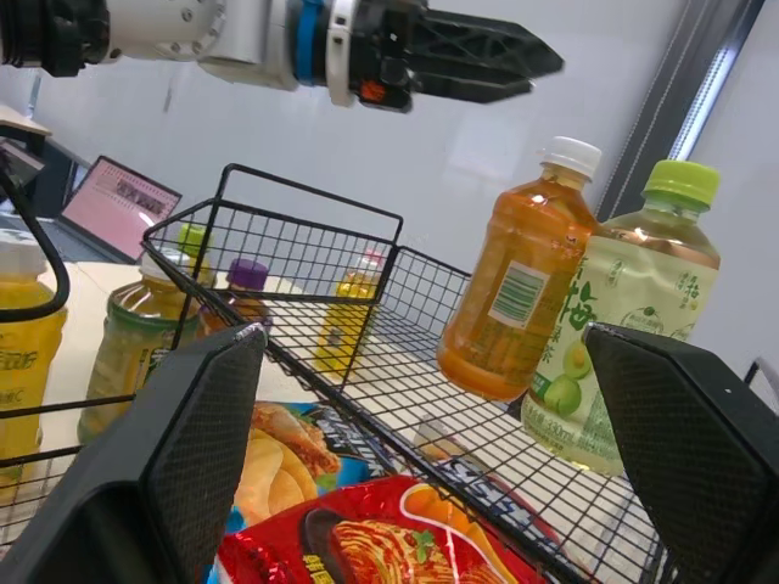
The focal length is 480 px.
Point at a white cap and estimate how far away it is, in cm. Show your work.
Pixel: (569, 152)
Endpoints: (547, 146), (598, 164)
Span in pixels = sqrt((598 - 547)^2 + (164 - 146)^2) = 54 px
True span ≈ 3.0 cm
Depth = focal length * true span / span in pixels = 480 * 3.0 / 54 = 26.7 cm
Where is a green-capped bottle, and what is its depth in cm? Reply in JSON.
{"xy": [650, 264], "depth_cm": 20.5}
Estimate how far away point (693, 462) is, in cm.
6.9
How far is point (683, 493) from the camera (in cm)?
7.1
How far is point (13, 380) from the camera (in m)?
0.268
